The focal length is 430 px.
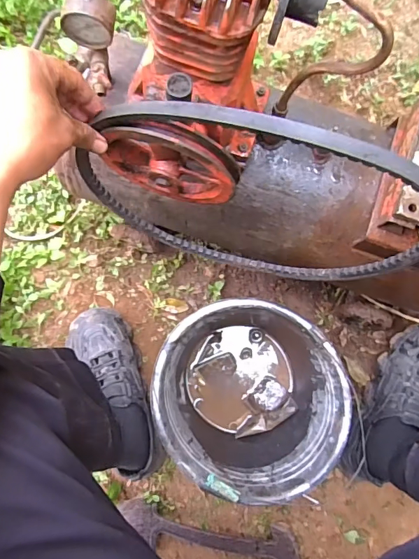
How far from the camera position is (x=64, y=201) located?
79.2 centimetres

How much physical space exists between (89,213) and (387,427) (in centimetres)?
63.7

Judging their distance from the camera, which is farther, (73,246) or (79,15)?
(73,246)

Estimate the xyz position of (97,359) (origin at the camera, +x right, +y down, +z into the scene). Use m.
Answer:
(-0.188, 0.134, 0.718)

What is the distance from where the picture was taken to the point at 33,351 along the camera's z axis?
0.541m

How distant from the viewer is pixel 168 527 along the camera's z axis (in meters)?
0.669

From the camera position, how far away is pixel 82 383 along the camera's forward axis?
584 mm

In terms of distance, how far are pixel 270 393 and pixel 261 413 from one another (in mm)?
41

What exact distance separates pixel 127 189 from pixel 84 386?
10.84 inches

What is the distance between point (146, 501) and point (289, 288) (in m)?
0.453

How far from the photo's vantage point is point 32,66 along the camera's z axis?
317 millimetres

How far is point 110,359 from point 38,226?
285 millimetres

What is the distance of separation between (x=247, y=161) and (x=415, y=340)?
1.489 feet

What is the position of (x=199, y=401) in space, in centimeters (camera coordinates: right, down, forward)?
(-1.9, 21.5, 75.5)

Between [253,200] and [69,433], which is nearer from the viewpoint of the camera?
[69,433]

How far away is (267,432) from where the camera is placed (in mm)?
734

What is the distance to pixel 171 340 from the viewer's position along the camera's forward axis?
1.923ft

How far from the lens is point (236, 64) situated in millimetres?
386

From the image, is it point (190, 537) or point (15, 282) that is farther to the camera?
point (15, 282)

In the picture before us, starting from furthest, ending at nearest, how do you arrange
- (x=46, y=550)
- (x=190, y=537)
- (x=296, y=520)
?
(x=296, y=520), (x=190, y=537), (x=46, y=550)

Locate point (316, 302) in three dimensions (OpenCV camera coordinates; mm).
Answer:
(204, 44, 821)

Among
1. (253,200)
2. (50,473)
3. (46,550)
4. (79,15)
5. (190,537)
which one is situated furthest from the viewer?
(190,537)

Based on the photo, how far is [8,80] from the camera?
319 mm
